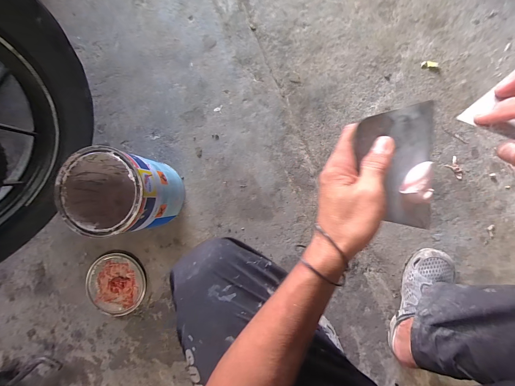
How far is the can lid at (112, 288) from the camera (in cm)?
63.6
